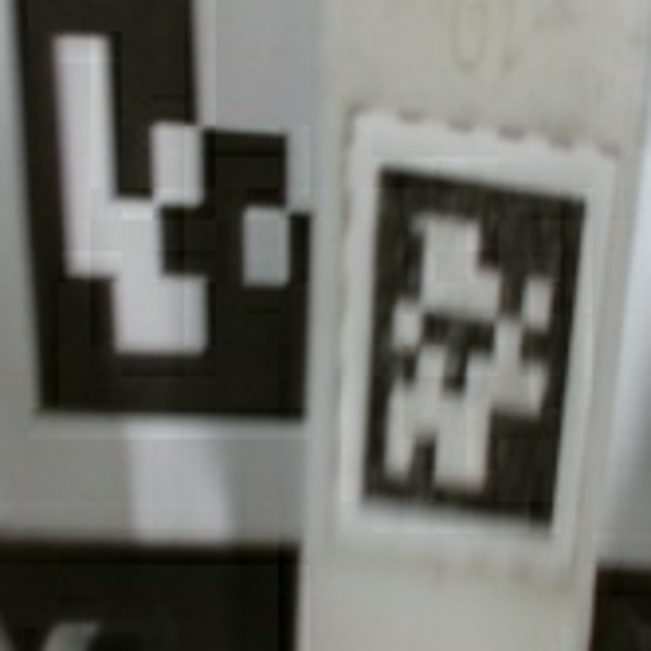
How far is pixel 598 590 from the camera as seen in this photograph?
0.096m

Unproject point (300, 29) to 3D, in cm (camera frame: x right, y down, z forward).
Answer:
(-0.4, -2.3, 8.7)

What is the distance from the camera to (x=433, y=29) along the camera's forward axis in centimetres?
5.8

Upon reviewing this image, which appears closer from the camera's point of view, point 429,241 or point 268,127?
point 429,241

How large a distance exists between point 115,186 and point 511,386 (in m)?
0.058

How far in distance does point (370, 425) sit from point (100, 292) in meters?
0.047

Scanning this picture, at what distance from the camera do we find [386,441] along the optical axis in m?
0.064

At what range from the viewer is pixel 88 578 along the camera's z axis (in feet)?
0.317

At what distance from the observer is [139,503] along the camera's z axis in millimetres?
95

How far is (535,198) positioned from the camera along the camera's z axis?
0.060 meters

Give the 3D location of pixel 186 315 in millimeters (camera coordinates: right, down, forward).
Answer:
(-20, -1, 92)

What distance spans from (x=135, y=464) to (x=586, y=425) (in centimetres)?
6.4

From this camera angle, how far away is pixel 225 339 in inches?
3.63

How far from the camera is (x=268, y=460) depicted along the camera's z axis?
94 millimetres

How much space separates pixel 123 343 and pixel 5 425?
0.019m

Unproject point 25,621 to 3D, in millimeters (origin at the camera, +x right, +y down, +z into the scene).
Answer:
(-46, 26, 98)

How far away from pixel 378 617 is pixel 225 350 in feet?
0.121

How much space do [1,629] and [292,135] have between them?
0.062 meters

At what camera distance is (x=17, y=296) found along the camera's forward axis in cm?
9.2

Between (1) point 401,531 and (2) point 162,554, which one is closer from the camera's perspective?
(1) point 401,531

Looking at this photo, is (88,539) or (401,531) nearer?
(401,531)
